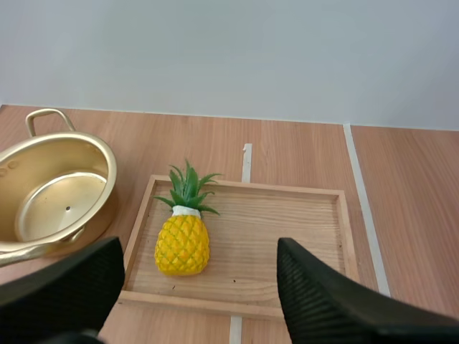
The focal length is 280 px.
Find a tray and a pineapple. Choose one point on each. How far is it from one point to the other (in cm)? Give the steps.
Tray: at (237, 284), depth ≈ 30.7 cm
Pineapple: at (182, 251), depth ≈ 27.3 cm
Difference in the image plane ≈ 7.2 cm
Depth difference = 30.7 − 27.3 = 3.4 cm
Total distance = √(difference in the image plane² + depth difference²) = √(7.2² + 3.4²) = 8.0 cm
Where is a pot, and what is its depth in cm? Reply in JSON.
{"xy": [58, 175], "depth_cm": 39.1}
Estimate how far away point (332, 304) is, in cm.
6.6
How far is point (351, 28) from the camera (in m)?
0.34
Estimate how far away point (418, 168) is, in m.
0.41
